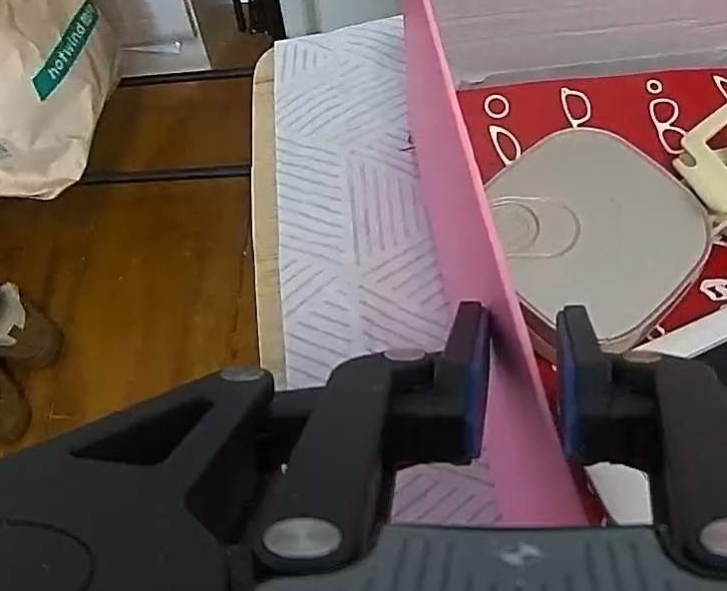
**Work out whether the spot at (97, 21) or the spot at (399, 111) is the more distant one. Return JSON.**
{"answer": "spot at (97, 21)"}

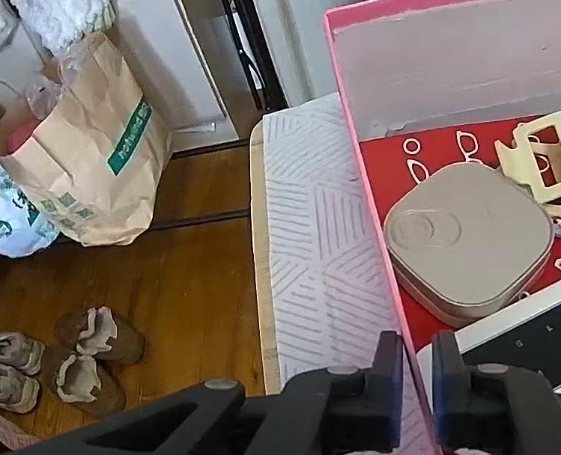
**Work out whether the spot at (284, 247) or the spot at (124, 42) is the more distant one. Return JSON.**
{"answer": "spot at (124, 42)"}

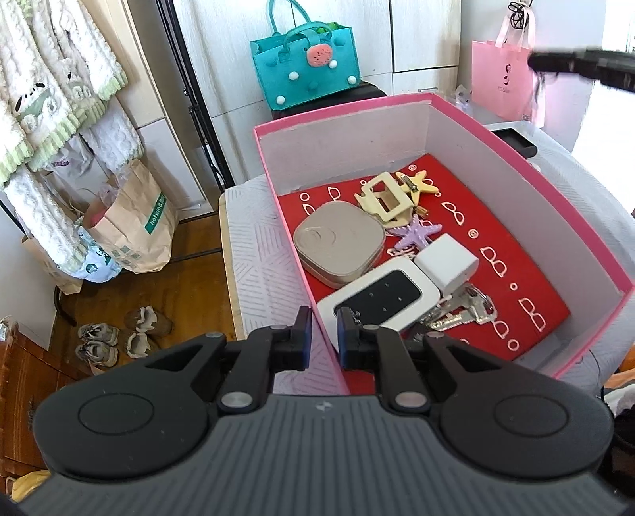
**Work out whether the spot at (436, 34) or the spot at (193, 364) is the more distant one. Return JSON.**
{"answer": "spot at (436, 34)"}

